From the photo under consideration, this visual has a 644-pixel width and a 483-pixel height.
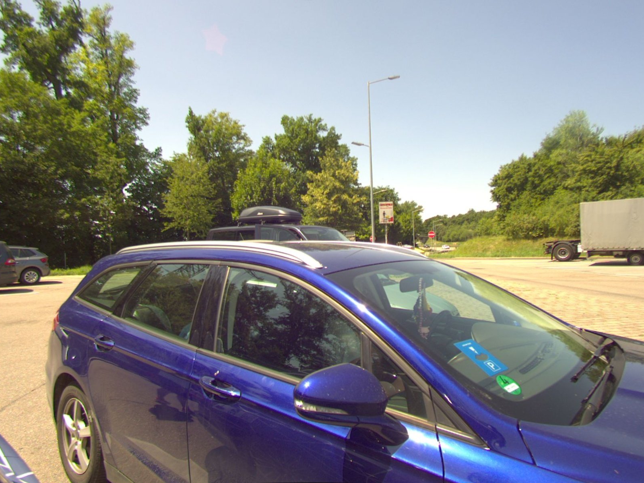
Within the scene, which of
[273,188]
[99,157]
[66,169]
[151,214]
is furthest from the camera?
[151,214]

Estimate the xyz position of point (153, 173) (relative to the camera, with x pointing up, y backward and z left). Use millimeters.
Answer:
(6503, -38821, 16496)

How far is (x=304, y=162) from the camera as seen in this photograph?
232ft

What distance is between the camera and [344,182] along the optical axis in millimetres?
25639

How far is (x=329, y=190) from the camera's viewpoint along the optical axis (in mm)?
24198

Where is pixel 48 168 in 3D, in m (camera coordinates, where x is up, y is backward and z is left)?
(4.49, -24.86, 17.26)

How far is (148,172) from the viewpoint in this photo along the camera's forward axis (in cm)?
4032

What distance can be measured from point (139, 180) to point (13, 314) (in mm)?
32156

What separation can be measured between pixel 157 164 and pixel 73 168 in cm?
1832

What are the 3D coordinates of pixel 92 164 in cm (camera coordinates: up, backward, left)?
(518, -2737, 1589)

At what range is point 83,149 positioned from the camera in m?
28.1

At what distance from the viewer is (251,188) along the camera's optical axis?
114ft

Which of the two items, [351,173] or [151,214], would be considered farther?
[151,214]

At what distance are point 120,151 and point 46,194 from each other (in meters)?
9.01

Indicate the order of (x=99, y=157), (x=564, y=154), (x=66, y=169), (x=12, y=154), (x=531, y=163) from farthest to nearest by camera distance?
(x=531, y=163)
(x=564, y=154)
(x=99, y=157)
(x=66, y=169)
(x=12, y=154)

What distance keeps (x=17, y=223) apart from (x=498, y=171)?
1960 inches

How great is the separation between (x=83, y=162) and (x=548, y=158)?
162 ft

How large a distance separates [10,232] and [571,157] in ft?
169

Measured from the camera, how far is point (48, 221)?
24126mm

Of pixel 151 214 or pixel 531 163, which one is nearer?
pixel 151 214

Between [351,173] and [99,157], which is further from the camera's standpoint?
[99,157]

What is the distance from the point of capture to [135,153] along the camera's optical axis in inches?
1430

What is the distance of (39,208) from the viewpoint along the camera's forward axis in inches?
968
